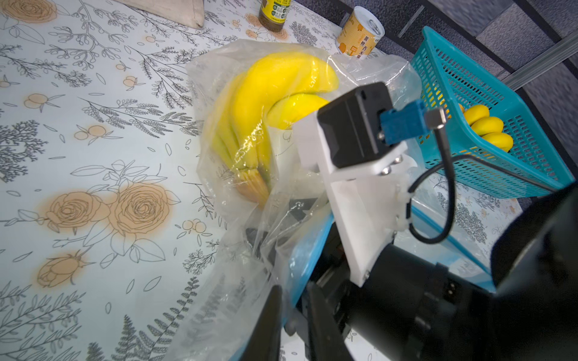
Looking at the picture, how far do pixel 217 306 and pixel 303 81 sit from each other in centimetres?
18.9

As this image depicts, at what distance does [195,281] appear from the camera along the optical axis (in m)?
0.164

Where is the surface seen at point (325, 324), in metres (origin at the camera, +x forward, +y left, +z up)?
(0.070, -0.011, -0.047)

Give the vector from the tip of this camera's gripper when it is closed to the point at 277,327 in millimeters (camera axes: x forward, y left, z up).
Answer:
(-27, 5, 4)

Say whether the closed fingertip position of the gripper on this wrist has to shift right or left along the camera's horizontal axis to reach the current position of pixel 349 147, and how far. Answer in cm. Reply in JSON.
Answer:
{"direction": "right", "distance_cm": 2.5}

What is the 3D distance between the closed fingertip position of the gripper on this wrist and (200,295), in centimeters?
10.6

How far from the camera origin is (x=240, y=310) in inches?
6.61

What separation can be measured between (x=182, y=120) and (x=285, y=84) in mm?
122

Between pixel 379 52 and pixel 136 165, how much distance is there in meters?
0.560

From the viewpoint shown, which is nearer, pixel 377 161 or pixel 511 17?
pixel 377 161

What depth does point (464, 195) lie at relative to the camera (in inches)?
15.88

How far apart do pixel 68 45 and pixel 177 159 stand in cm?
14.8

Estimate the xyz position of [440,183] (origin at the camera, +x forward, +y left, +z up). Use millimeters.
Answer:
(384, -281, -7)

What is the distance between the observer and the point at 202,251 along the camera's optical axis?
6.88 inches

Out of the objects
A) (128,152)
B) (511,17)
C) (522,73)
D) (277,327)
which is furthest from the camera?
(522,73)

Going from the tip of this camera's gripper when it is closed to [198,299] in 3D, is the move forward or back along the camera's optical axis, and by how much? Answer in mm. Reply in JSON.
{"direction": "forward", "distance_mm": 65}

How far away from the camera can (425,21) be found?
1.629ft

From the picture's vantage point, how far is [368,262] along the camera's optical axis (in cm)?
10.9

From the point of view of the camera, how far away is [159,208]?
174 mm

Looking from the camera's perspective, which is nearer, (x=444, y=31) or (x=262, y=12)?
(x=262, y=12)

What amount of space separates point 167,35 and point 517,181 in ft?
1.953

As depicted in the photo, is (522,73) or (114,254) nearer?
(114,254)

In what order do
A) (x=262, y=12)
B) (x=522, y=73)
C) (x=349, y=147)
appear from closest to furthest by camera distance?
(x=349, y=147)
(x=262, y=12)
(x=522, y=73)

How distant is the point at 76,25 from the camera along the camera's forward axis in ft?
0.681

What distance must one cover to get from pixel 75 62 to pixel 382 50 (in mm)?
617

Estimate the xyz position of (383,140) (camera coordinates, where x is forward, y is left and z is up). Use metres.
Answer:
(0.089, -0.040, 0.016)

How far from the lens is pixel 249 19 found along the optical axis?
336 millimetres
